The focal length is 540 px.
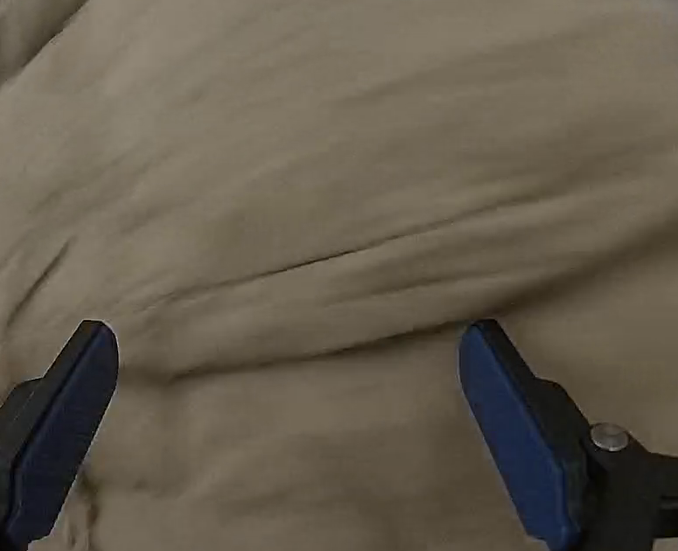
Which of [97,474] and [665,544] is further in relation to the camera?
[97,474]

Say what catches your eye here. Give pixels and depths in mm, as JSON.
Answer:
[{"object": "jacket", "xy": [301, 115], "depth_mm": 129}]

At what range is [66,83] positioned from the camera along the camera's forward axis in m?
0.18

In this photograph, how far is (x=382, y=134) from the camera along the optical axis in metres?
0.12

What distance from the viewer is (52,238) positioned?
0.18m

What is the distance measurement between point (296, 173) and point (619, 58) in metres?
0.08

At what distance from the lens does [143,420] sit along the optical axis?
5.87 inches

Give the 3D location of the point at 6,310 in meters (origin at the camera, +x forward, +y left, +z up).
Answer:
(0.193, 0.136, -0.020)

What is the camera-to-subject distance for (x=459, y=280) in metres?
0.12

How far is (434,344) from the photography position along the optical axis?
4.77 inches

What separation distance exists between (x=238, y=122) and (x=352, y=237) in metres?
0.05

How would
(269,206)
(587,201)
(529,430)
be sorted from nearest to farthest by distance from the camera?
(529,430)
(587,201)
(269,206)

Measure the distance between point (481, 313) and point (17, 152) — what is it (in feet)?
0.62

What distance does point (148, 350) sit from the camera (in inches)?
5.98

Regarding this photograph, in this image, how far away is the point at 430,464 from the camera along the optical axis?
0.12m

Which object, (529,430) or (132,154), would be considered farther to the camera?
(132,154)

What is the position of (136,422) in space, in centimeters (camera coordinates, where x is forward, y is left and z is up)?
(15.1, 5.9, -4.6)

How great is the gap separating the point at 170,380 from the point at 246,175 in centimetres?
6.2
